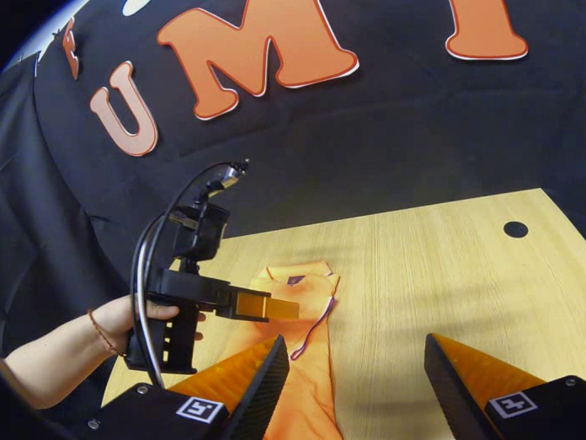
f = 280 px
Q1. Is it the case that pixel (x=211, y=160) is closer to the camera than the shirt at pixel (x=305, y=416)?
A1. No

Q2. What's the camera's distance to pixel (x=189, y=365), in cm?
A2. 24.3

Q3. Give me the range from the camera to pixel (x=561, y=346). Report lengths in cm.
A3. 18.6

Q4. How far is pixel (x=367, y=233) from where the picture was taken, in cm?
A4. 60.2

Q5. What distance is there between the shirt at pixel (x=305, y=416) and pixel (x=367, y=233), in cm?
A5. 45.5

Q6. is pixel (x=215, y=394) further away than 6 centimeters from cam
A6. Yes

